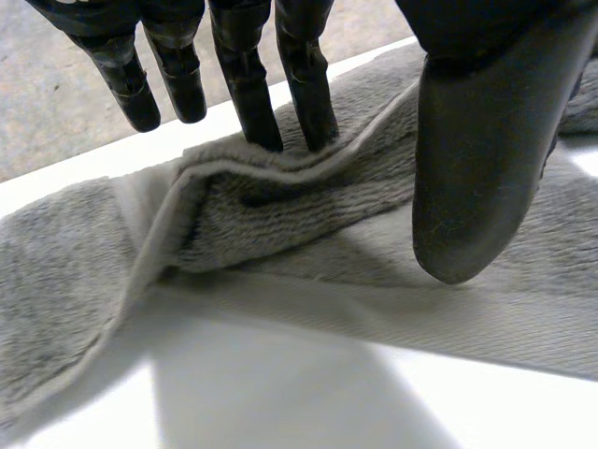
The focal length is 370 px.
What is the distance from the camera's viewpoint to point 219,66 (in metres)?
0.625

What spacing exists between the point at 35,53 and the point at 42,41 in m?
0.020

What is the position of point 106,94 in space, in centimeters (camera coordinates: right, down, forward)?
(-30.1, -20.7, 56.5)

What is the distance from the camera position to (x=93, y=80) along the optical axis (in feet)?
1.808

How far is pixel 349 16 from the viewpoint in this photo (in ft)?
2.280

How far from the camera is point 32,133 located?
1.768ft

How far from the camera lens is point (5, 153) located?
53.3cm

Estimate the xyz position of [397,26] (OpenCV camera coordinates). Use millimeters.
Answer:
(201, -413, 749)

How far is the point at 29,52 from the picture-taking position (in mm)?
507

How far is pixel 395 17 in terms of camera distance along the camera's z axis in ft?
2.424

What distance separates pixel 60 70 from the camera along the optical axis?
529 mm

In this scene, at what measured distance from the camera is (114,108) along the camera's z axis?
1.891 feet

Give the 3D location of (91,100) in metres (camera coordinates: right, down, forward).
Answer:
(-0.320, -0.195, 0.558)
